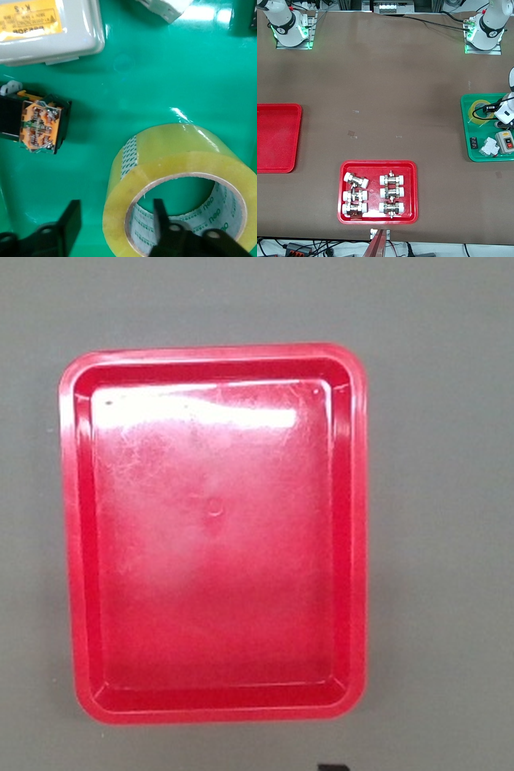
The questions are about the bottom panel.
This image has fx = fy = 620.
Teleop here, how wide is the tray at [218, 532] so I can set the jaws, in centimeters? Reply in plain English.
About 26.4 centimetres, judging by the image.
please estimate depth for the tray at [218, 532]
(in centimeters) Reply in plain English.
56.7 centimetres.
